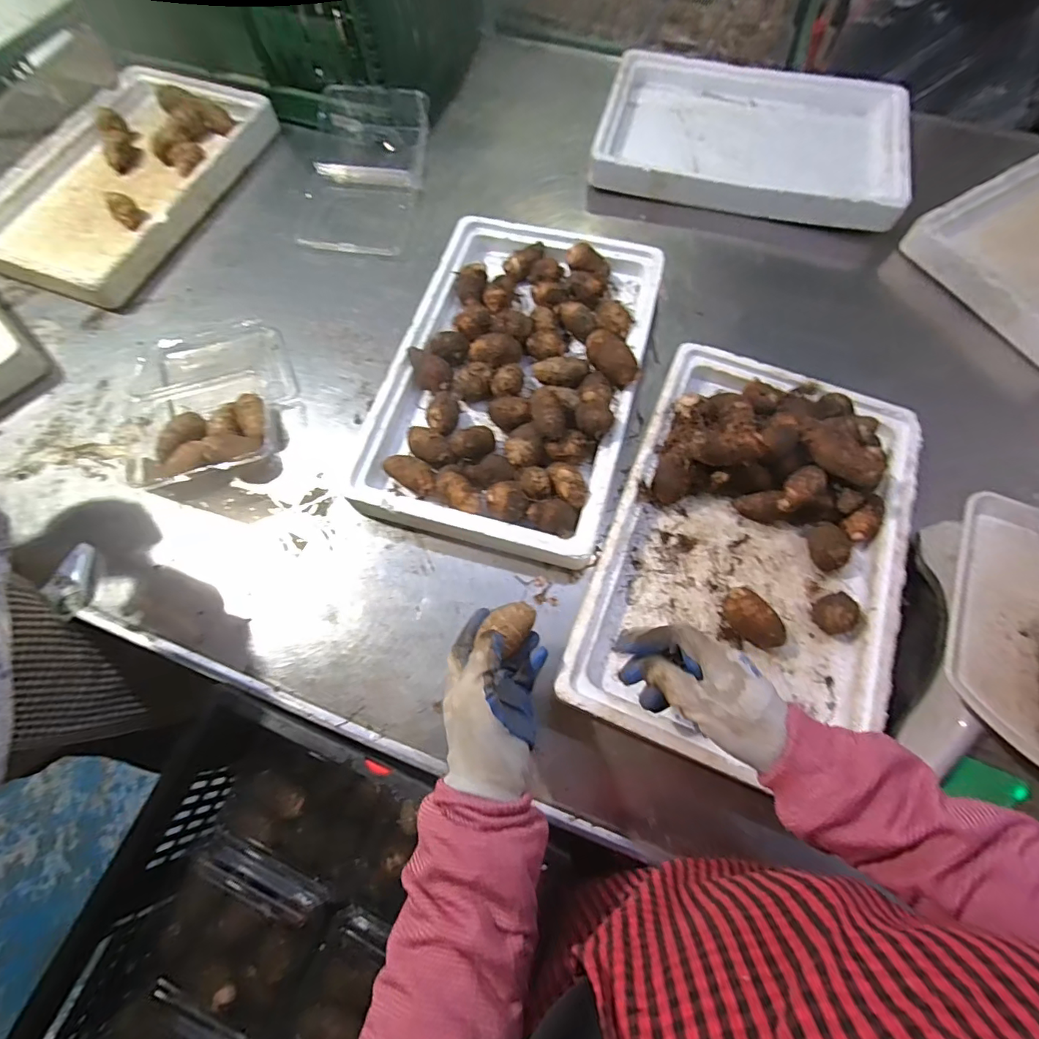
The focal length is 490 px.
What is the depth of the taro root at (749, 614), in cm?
50.9
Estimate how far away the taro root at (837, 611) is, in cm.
50.9
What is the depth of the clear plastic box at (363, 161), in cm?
78.3
